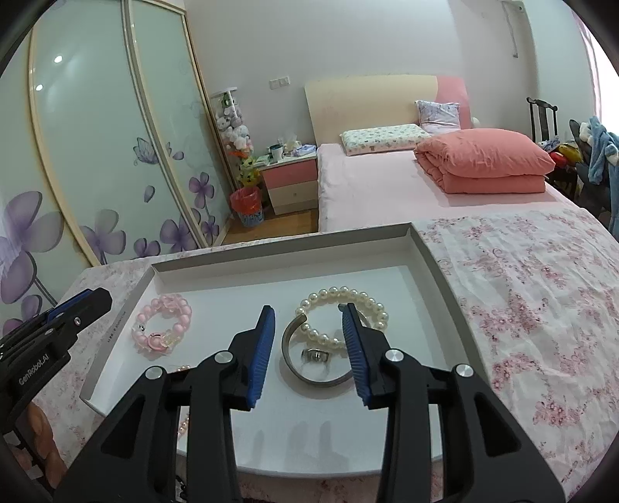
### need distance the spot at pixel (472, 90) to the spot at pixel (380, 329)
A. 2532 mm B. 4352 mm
A

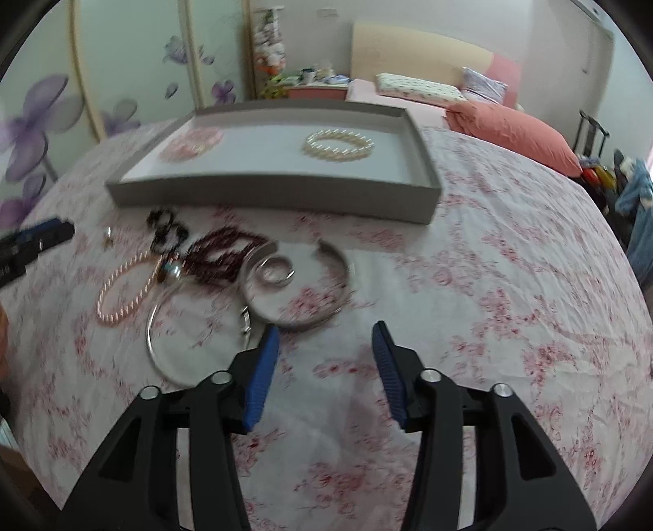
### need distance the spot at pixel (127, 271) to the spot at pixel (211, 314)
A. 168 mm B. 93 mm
B

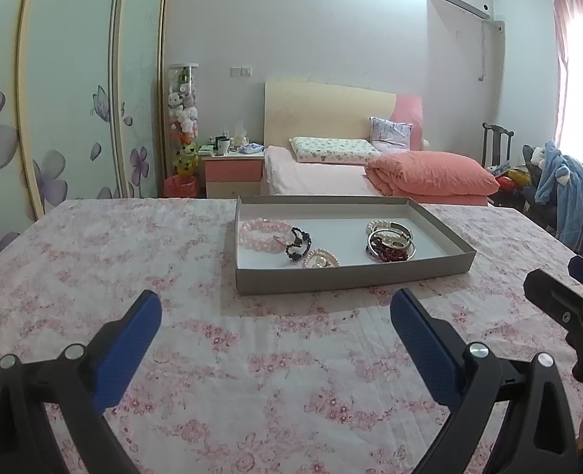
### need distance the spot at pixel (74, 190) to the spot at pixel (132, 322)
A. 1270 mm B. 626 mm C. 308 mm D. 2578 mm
A

